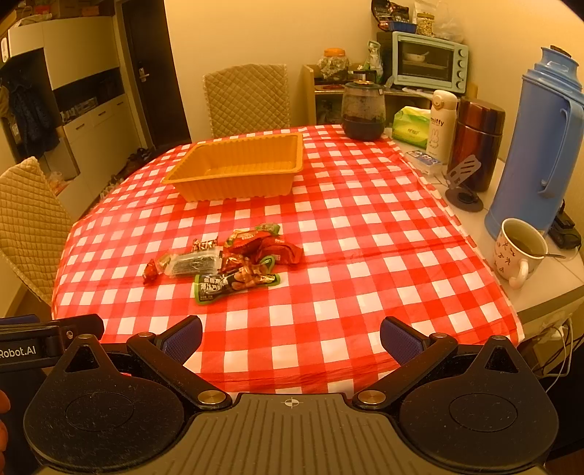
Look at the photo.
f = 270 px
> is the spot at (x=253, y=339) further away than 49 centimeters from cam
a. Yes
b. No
b
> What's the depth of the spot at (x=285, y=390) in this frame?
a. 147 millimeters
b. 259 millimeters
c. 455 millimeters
b
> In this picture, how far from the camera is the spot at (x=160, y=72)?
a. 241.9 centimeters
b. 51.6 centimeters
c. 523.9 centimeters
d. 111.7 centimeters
a
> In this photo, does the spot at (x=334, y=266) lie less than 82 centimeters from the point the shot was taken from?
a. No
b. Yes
b
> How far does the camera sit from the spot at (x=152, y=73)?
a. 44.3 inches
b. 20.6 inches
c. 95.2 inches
c
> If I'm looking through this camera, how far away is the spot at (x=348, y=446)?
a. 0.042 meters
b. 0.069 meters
a
